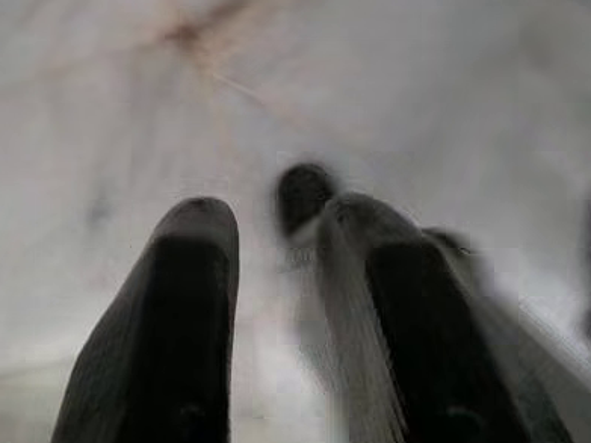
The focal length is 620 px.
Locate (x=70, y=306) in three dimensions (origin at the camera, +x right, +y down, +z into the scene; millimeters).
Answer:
(-259, 98, 693)

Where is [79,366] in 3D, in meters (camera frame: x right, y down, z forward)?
(-0.025, 0.017, 0.070)

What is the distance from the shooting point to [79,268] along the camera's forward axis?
0.688 meters

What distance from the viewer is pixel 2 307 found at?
70.1 cm

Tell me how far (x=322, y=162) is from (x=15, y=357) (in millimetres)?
424

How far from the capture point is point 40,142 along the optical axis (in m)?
0.676

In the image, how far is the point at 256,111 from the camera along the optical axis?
0.656 m

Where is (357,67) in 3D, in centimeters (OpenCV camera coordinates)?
(6.4, -16.3, 64.6)

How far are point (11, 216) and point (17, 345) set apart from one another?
152 mm

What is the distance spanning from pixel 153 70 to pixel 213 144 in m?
0.107

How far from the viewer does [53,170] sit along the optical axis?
0.677 meters

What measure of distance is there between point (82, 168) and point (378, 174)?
0.328 meters

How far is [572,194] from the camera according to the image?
65.1cm

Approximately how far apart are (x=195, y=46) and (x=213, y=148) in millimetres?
114

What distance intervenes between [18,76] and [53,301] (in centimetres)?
26.5

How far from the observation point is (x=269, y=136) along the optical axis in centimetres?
65.9

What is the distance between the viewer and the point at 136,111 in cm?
66.3

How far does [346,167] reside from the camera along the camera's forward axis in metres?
0.658
